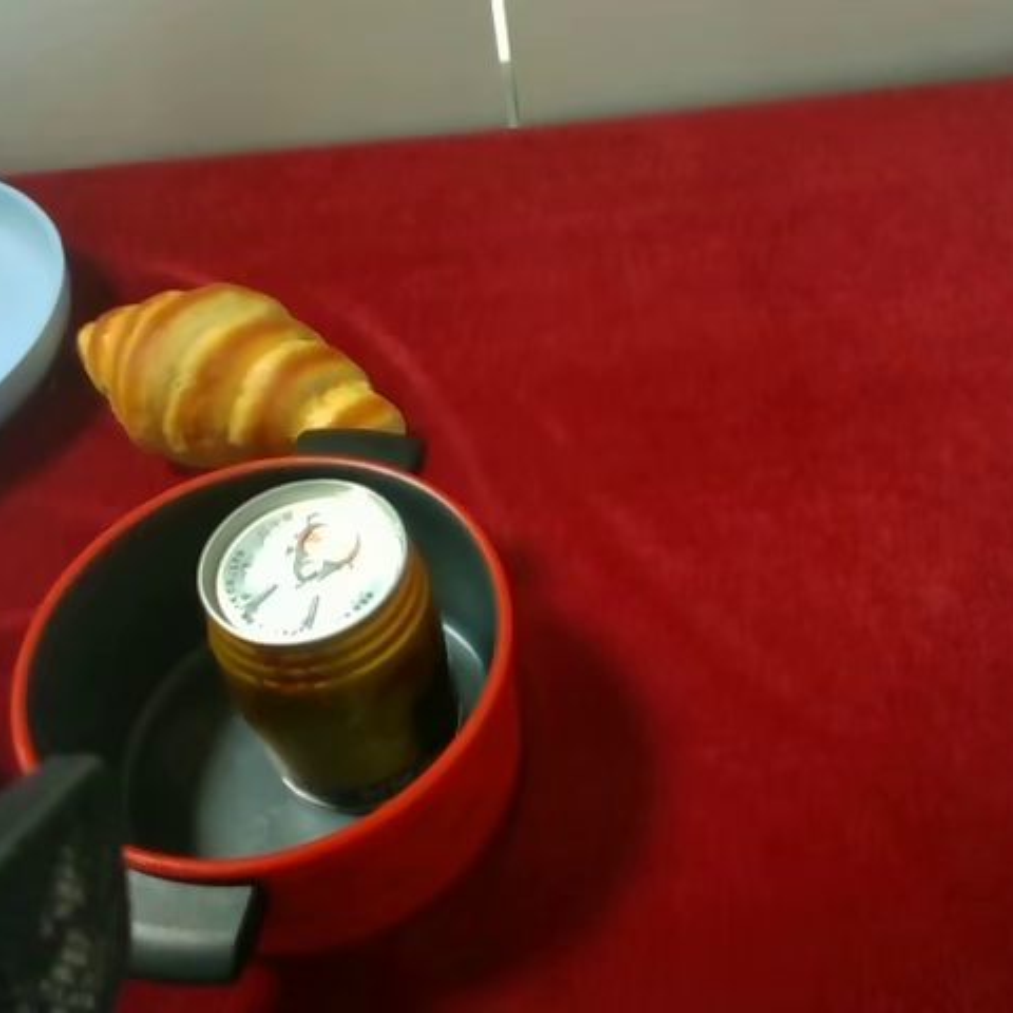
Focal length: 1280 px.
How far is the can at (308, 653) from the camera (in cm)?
37.1
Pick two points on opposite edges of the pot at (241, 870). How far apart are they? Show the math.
True span ≈ 15.5 cm
Edge pixels: (173, 488), (390, 923)
Span in pixels = √((390 − 173)² + (923 − 488)²) = 486 px
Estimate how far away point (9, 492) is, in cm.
52.3
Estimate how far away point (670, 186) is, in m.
0.623
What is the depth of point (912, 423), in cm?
51.3
